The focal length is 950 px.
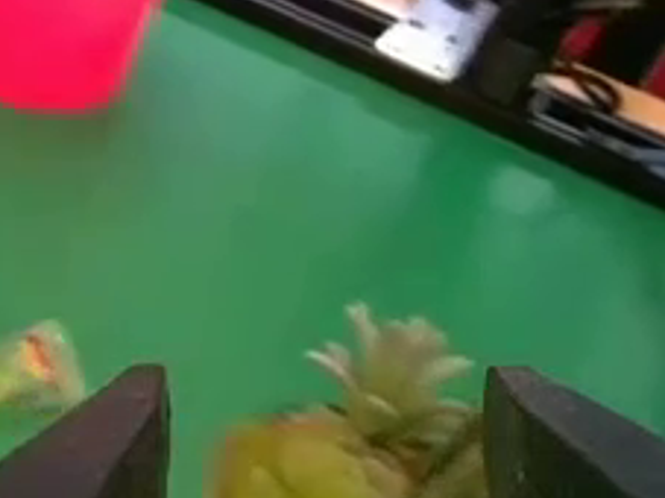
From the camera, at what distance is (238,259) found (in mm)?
472

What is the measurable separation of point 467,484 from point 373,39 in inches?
17.84

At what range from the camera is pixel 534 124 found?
0.653 metres

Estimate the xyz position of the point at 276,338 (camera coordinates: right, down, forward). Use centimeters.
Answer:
(-2.7, 4.1, 43.9)

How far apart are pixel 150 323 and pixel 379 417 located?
5.77 inches

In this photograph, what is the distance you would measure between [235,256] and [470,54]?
0.874 ft

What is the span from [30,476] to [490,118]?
60.3 cm

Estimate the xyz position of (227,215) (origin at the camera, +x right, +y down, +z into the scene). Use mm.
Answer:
(-57, -18, 496)

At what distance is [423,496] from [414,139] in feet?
1.192

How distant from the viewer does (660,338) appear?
0.540m

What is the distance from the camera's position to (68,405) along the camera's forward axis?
367 millimetres

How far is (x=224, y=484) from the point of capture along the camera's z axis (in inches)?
11.03

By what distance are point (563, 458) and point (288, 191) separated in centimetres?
45.1

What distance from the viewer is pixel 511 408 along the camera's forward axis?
0.316 feet

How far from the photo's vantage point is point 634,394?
49.6cm

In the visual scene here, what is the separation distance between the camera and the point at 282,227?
50.3 centimetres

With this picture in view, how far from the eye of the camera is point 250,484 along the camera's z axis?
0.280 meters

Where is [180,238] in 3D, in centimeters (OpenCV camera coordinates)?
(-7.8, -0.5, 46.9)
